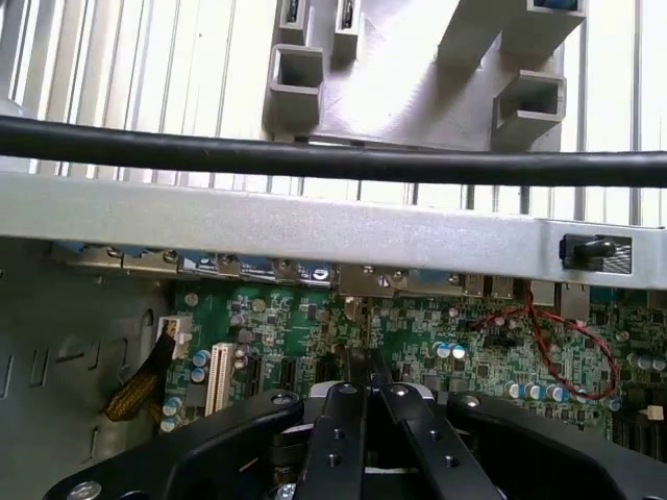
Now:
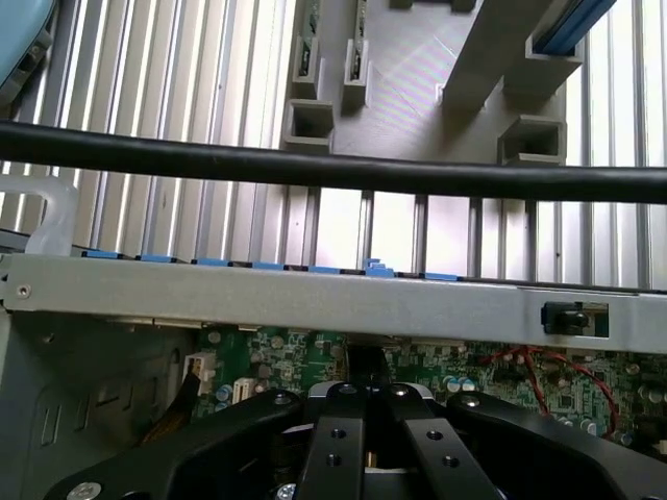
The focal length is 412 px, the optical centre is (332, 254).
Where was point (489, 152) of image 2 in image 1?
[485, 112]
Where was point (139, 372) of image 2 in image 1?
[107, 329]
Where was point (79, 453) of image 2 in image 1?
[37, 412]
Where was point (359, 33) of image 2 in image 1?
out of view
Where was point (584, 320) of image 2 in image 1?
[611, 249]
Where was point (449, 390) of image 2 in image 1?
[439, 355]
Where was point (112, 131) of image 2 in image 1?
[80, 77]
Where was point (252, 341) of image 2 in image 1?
[232, 304]
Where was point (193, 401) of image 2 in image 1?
[167, 365]
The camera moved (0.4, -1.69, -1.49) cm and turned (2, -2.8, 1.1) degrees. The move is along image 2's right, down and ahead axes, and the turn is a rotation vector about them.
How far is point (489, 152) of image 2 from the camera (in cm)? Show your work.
Same point in image 1: (485, 112)
Lens distortion: small
Without the rotation = (485, 112) rotated by (-2, 2.8, -1.1) degrees = (504, 122)
Disparity in y = 122 − 152 = -30 px
Pixels from centre = 122 − 254 = -132 px
Depth = (focal length × move down − pixels from centre × move ahead) / disparity = (412 × (-1.69) − (-132) × (-1.49)) / (-30) = (-696.28 − 196.68) / (-30) = -892.96 / (-30) = 29.8 cm
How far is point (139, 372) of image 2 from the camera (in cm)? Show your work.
Same point in image 1: (107, 329)
Lens distortion: small
Without the rotation = (107, 329) rotated by (-2, 2.8, -1.1) degrees = (133, 346)
Disparity in y = 346 − 372 = -26 px
Pixels from centre = 346 − 254 = 92 px
Depth = (focal length × move down − pixels from centre × move ahead) / disparity = (412 × (-1.69) − 92 × (-1.49)) / (-26) = (-696.28 − (-137.08)) / (-26) = -559.2 / (-26) = 21.5 cm
